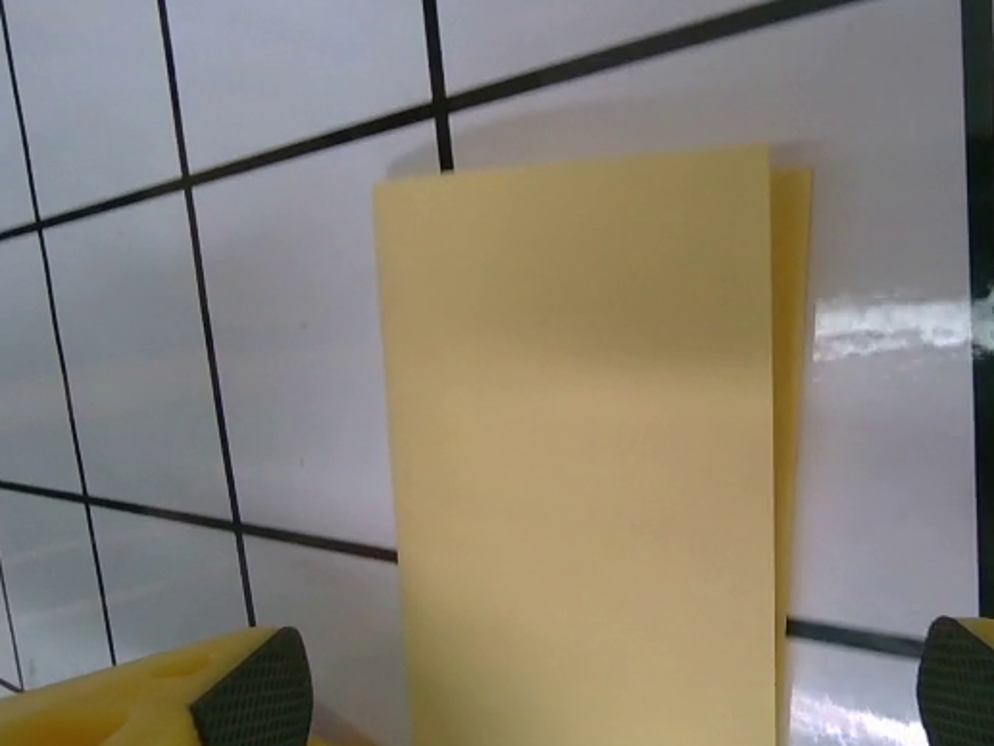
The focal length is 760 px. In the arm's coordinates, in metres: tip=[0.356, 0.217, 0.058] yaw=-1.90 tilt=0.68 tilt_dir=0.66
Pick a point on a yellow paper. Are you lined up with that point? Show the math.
Yellow paper: pixel (579, 308)
Spot straight below the gripper: (761, 555)
Offset right in the picture ≈ -0.036 m
Offset up in the picture ≈ 0.043 m
Picture right, in the arm's axes = (cos(yaw), sin(yaw)) = (cos(-1.90), sin(-1.90)) = (-0.323, -0.946)
Picture up, in the arm's axes = (-sin(yaw), cos(yaw)) = (0.946, -0.323)
Move = offset right × picture right + offset up × picture up = -0.036 × (-0.323, -0.946) + 0.043 × (0.946, -0.323) = (0.052, 0.020) m
Target = tip + move = (0.356, 0.217) + (0.052, 0.020) = (0.408, 0.237) m
Distance to move = √(0.052² + 0.020²) = 0.056 m
Lined up (within 0.02 m)? 0.056 ≥ 0.02, so no
